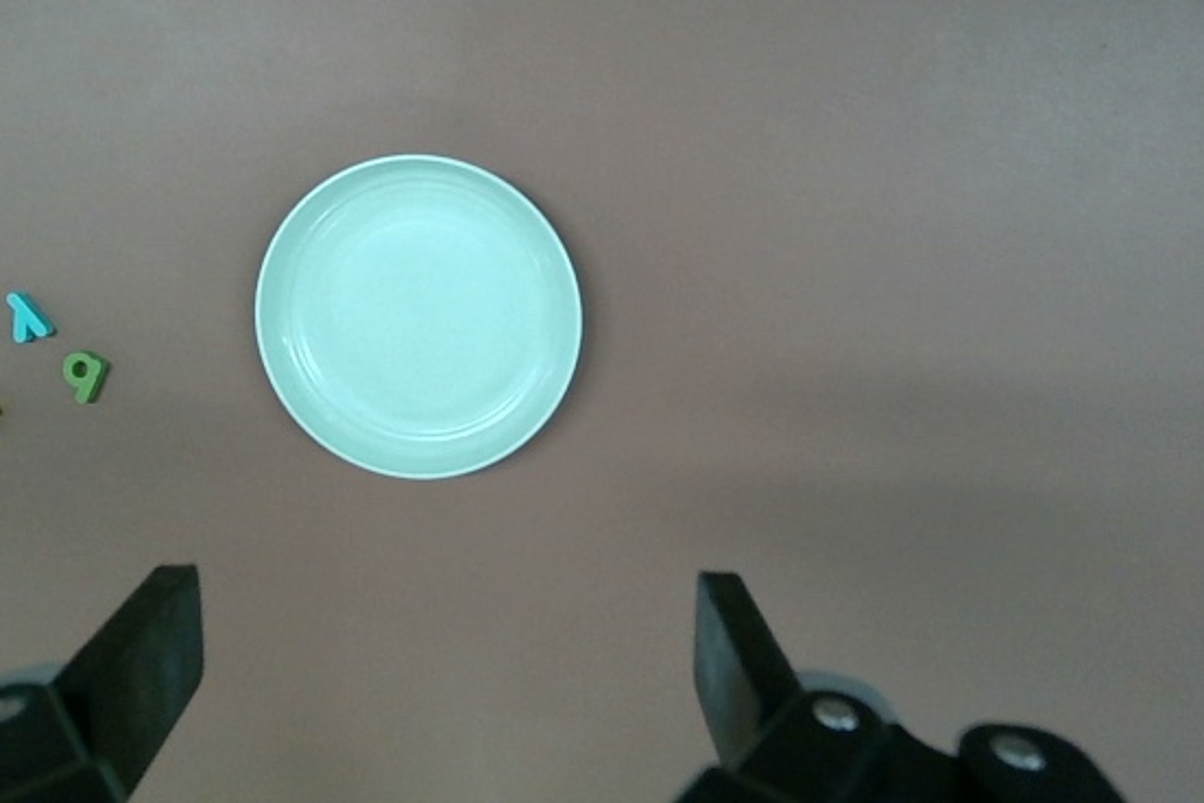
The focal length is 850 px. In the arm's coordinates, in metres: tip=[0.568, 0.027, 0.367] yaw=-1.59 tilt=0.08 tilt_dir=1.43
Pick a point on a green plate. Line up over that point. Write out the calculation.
Green plate: at (422, 315)
Going straight down, the gripper lands at: (534, 317)
Gap right in the picture ≈ -0.071 m
Gap up in the picture ≈ 0.001 m
Picture right, in the arm's axes = (cos(yaw), sin(yaw)) = (cos(-1.59), sin(-1.59)) = (-0.019, -1.000)
Picture up, in the arm's axes = (-sin(yaw), cos(yaw)) = (1.000, -0.019)
Move = gap right × picture right + gap up × picture up = -0.071 × (-0.019, -1.000) + 0.001 × (1.000, -0.019) = (0.002, 0.071) m
Goal = tip + move = (0.568, 0.027) + (0.002, 0.071) = (0.570, 0.098) m
Length of the move = √(0.002² + 0.071²) = 0.071 m
Lined up already (within 0.02 m)? 0.071 ≥ 0.02, so no
